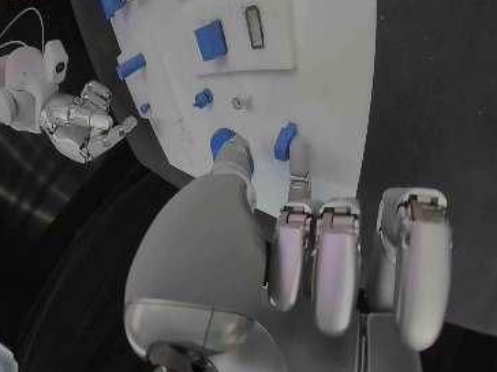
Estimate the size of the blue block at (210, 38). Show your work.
True size ≈ 2.1 cm
Edge pixels: (207, 26), (216, 57)
Size in pixels = √((216 − 207)² + (57 − 26)²) = 32 px
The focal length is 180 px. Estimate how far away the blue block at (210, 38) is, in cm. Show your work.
Distance from the camera = focal length × true size ÷ size in pixels = 180 × 2.1 ÷ 32 = 11.8 cm
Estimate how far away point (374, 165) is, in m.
0.13
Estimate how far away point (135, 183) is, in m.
0.96
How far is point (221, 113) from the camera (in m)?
0.20
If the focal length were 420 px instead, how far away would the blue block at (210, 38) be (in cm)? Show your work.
Distance from the camera = focal length × true size ÷ size in pixels = 420 × 2.1 ÷ 32 = 27.6 cm
